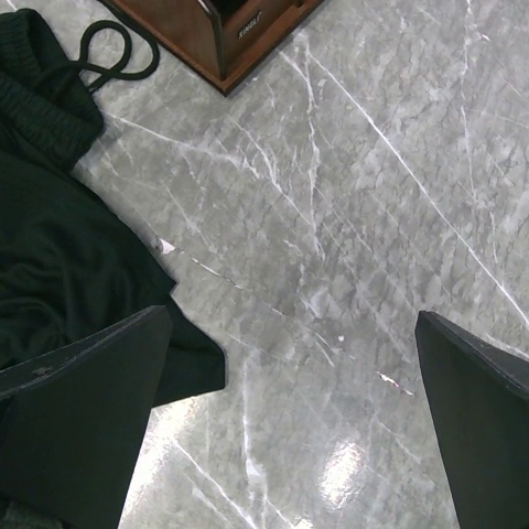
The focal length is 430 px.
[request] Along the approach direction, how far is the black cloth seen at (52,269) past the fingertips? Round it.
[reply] Roughly 11 cm
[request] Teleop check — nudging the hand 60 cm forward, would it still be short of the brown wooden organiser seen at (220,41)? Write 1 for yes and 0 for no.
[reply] 0
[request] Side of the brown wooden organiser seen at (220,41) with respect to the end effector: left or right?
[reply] Left
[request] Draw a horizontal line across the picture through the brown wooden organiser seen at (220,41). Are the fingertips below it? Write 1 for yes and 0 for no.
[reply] 1
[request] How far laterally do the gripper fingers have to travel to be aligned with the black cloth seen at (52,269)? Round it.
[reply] 18 cm to the left
